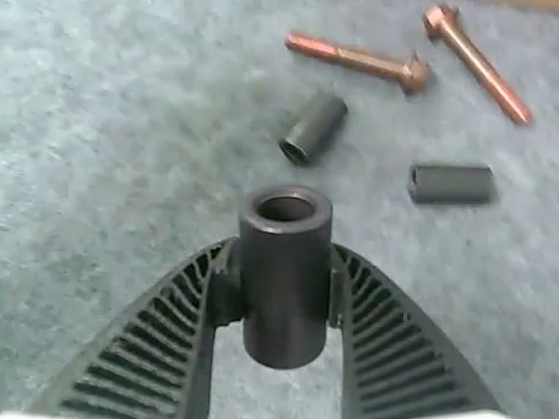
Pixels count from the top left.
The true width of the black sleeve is 0.8 in.
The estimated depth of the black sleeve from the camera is 4.4 in.
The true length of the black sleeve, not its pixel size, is 1.6 in.
